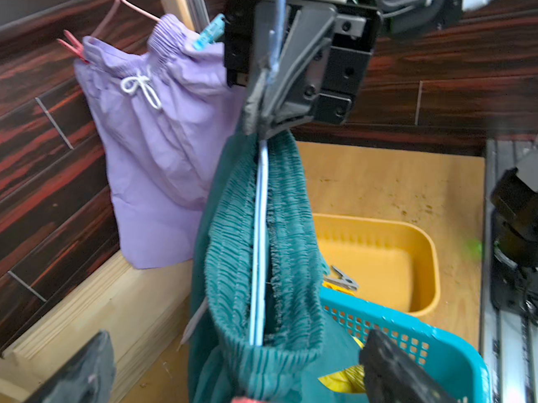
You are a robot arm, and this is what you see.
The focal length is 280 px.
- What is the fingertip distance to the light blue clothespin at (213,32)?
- 13.9 inches
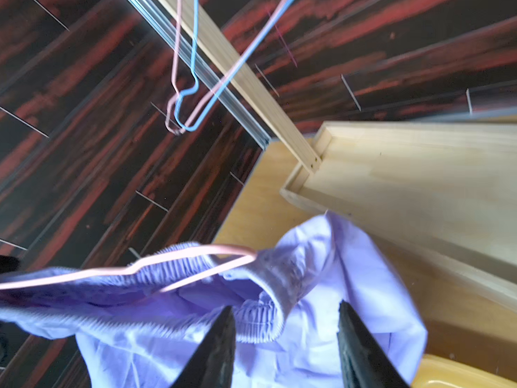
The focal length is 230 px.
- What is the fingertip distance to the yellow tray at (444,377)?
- 12.2 inches
